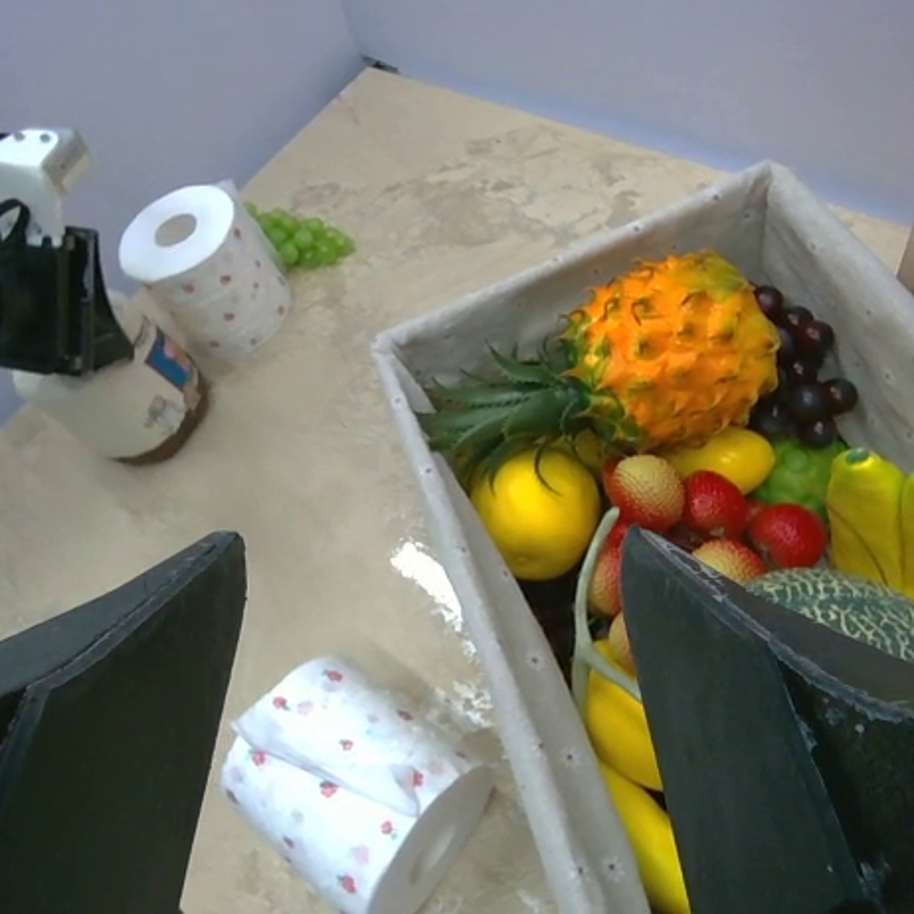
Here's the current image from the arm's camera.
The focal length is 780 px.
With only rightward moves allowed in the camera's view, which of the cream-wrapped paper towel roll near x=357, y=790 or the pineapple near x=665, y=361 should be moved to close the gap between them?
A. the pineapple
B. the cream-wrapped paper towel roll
B

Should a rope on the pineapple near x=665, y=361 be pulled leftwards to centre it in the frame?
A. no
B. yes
B

